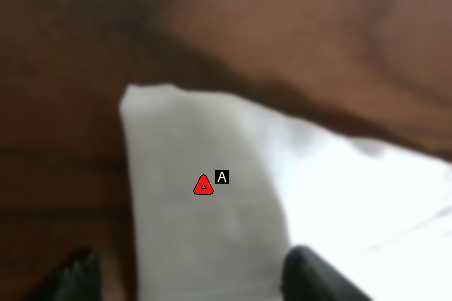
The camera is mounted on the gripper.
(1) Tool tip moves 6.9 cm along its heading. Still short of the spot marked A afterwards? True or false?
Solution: False.
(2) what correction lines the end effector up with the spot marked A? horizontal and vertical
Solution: 0.4 cm to the right; 0.2 cm up.
